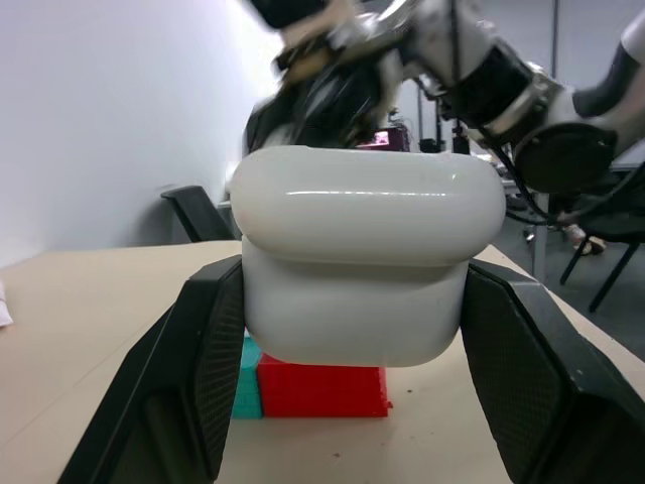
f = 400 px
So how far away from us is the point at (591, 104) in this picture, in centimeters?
28.9 centimeters.
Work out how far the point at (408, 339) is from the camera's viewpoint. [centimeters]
8.6 centimeters.
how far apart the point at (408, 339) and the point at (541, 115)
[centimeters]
28.3 centimeters.
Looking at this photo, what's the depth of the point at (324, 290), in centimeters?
8.4 centimeters.
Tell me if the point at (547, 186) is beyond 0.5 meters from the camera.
No.
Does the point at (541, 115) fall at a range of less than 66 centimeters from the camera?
Yes.
